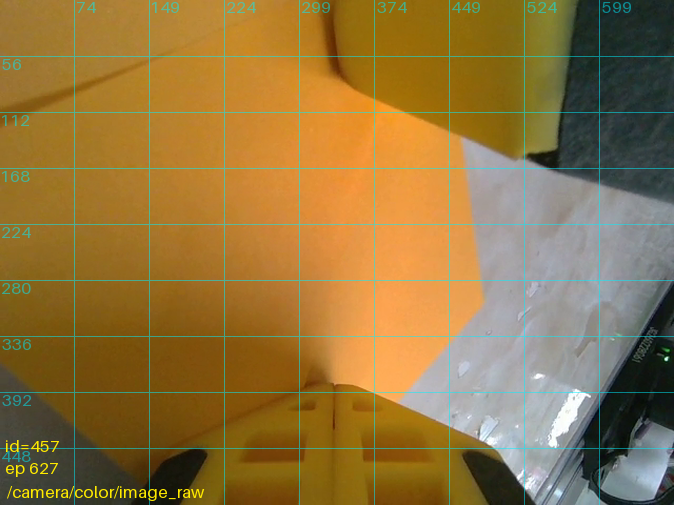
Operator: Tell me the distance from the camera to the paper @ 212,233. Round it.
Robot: 7cm
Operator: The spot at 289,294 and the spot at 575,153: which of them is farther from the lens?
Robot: the spot at 289,294
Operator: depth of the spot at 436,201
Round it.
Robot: 10cm
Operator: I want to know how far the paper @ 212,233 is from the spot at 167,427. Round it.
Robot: 3cm
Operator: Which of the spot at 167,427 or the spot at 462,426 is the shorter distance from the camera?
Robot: the spot at 167,427
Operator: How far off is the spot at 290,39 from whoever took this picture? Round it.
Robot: 7cm
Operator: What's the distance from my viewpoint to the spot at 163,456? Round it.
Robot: 7cm
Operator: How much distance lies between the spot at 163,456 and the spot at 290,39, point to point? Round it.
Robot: 7cm
